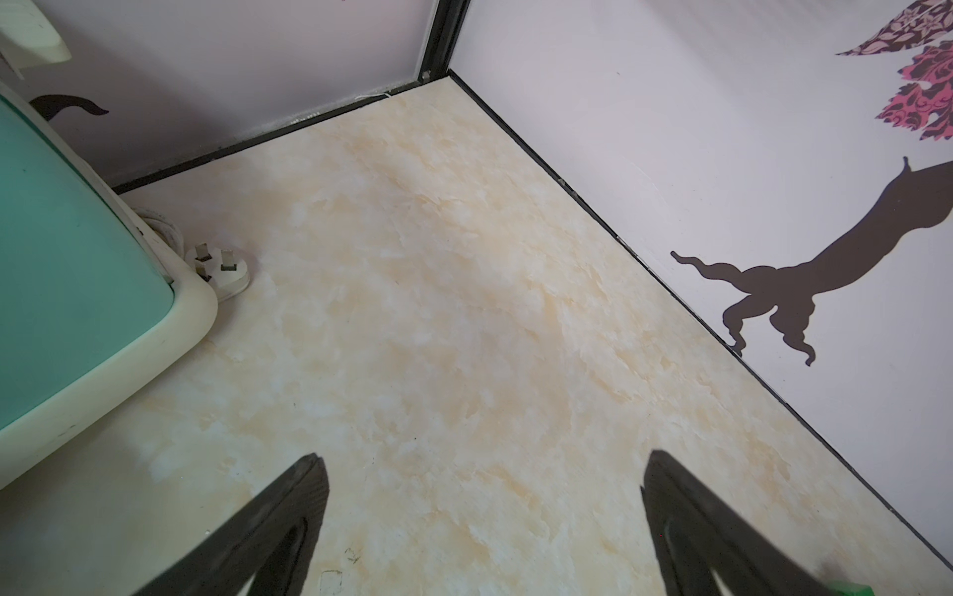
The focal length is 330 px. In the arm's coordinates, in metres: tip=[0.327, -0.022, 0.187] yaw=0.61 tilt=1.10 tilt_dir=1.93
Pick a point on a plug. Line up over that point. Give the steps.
Plug: at (220, 268)
Going straight down, the gripper lands at: (369, 499)
Offset right in the image ≈ -0.130 m
Offset up in the image ≈ 0.130 m
Image right, in the arm's axes = (cos(yaw), sin(yaw)) = (cos(0.61), sin(0.61)) = (0.820, 0.573)
Image up, in the arm's axes = (-sin(yaw), cos(yaw)) = (-0.573, 0.820)
Move = offset right × image right + offset up × image up = -0.130 × (0.820, 0.573) + 0.130 × (-0.573, 0.820) = (-0.181, 0.032) m
New position = tip + move = (0.327, -0.022) + (-0.181, 0.032) = (0.146, 0.010) m
Distance to move = √((-0.181)² + 0.032²) = 0.184 m
Lined up already (within 0.02 m)? 0.184 ≥ 0.02, so no
